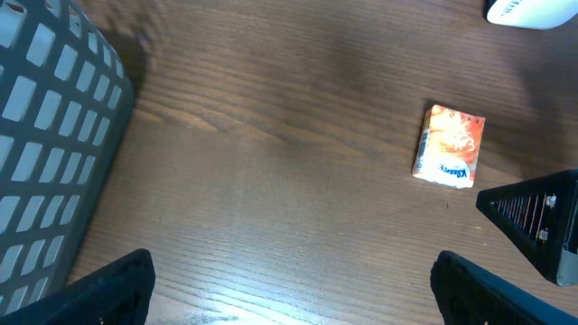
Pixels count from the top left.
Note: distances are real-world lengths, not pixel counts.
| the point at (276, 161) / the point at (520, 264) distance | 27.9 cm |
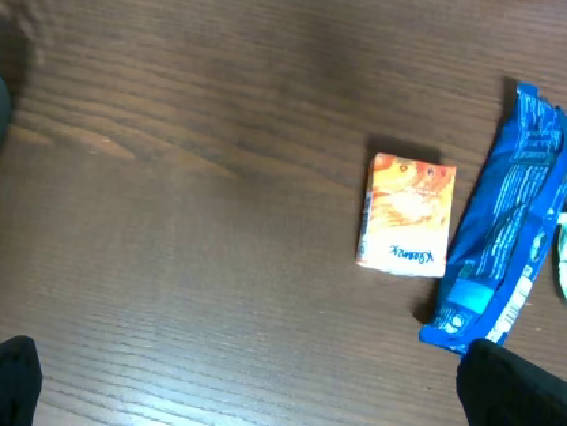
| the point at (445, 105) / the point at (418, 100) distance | 2.1 cm |
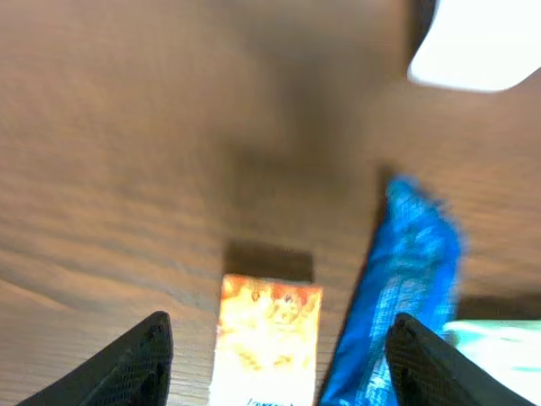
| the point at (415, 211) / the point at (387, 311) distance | 6.1 cm |
